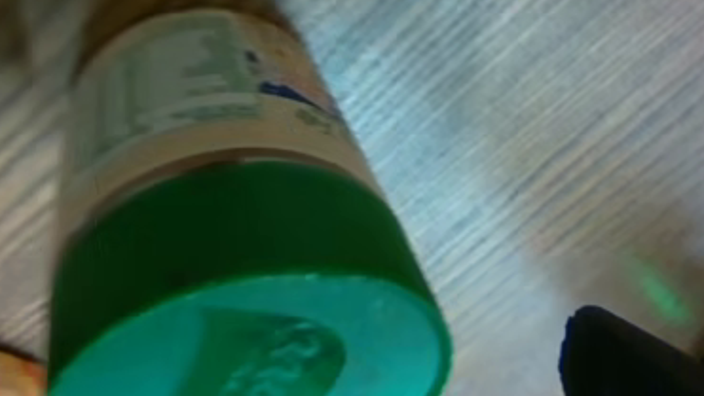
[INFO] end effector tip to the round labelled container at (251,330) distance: 1 centimeter.
